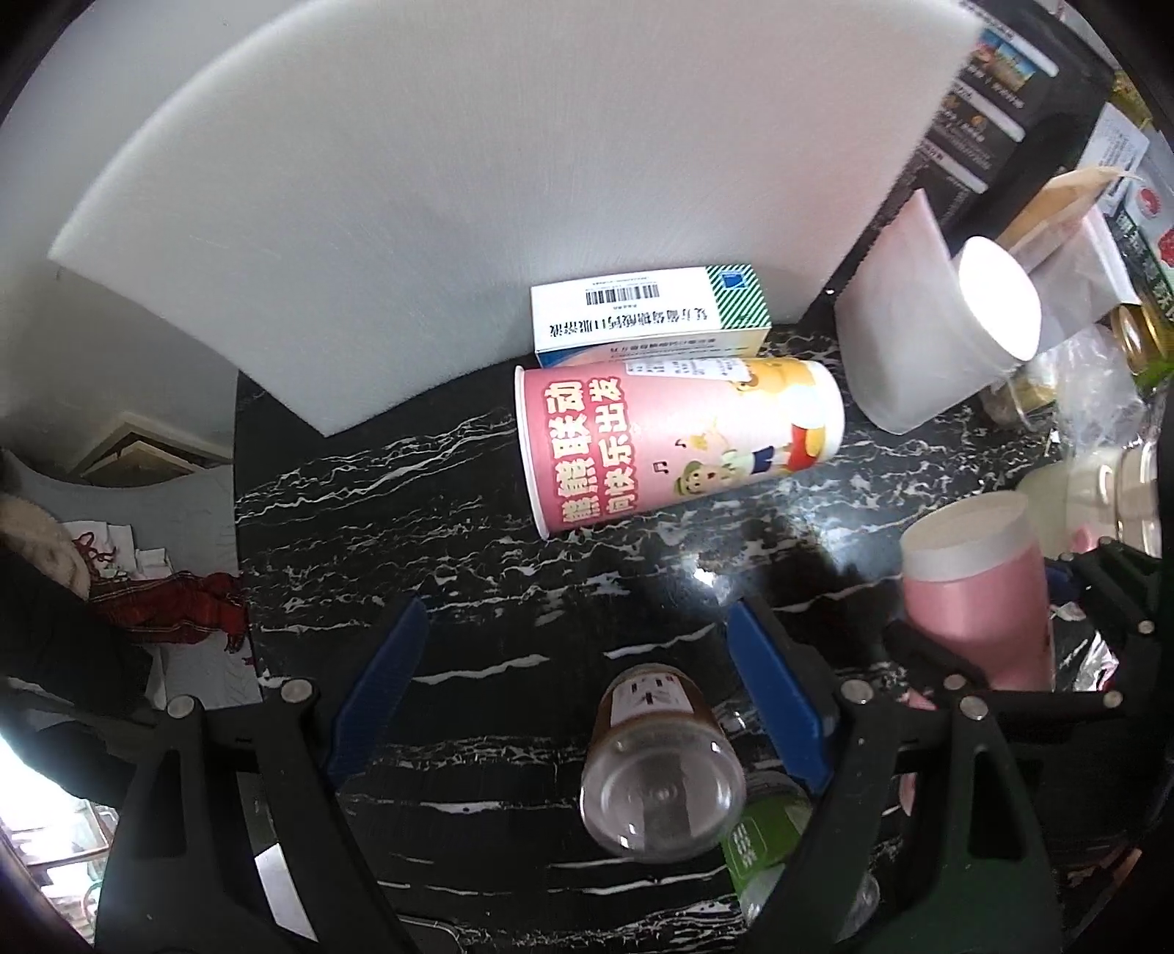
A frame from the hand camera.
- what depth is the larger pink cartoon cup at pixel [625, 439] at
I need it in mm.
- Approximately 198 mm.
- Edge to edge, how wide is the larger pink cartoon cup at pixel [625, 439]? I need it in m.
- It measures about 0.069 m.
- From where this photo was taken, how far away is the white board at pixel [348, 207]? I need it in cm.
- I'd estimate 13.7 cm.
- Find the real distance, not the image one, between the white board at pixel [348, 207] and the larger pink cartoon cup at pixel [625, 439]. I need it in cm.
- Just about 15.4 cm.
